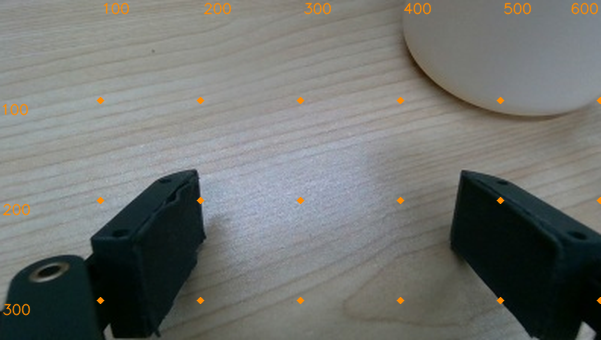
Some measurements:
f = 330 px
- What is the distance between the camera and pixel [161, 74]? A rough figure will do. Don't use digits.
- one hundred thirty-four millimetres
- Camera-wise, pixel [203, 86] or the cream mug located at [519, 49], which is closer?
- the cream mug located at [519, 49]
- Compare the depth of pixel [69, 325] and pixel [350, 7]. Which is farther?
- pixel [350, 7]
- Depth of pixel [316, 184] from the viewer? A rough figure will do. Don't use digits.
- one hundred twelve millimetres
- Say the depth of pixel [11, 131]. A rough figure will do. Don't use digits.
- one hundred twenty millimetres
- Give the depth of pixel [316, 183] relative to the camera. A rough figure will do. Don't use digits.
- one hundred twelve millimetres
